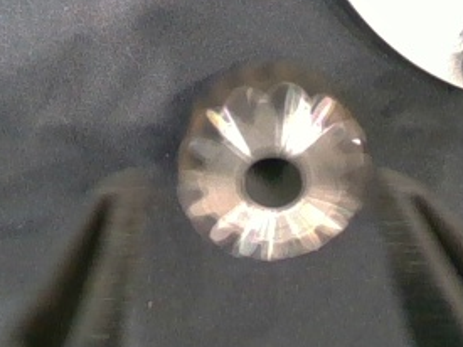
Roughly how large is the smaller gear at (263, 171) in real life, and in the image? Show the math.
True size ≈ 3.9 cm
Opposite edges: (179, 171), (364, 171)
Size in pixels = 364 - 179 = 185 px
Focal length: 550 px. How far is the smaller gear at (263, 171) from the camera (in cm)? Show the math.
Depth = focal length * true size / size in pixels = 550 * 3.9 / 185 = 11.6 cm
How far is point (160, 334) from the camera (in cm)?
18.0
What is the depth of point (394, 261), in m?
0.103
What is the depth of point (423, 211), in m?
0.106
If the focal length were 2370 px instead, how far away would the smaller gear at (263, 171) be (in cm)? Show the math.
Depth = focal length * true size / size in pixels = 2370 * 3.9 / 185 = 50.0 cm
